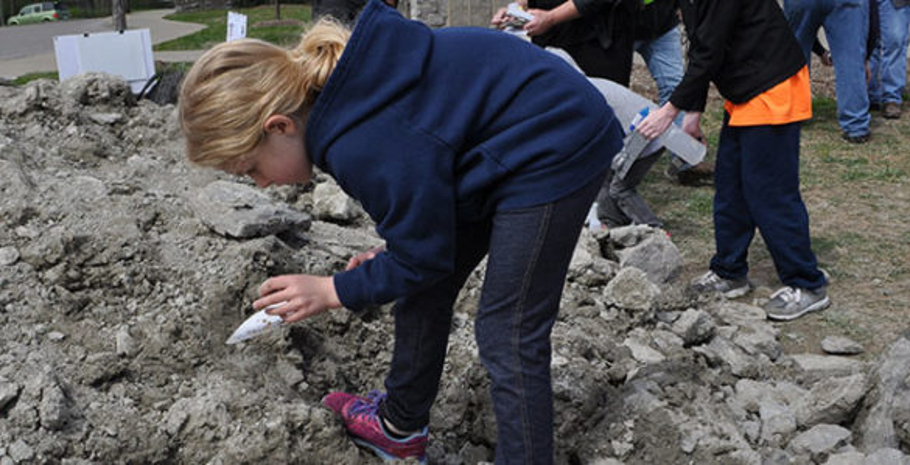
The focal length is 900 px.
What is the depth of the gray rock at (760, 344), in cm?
350.8
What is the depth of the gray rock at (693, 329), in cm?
345.3
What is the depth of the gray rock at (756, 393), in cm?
302.7
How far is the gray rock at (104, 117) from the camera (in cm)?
442.2
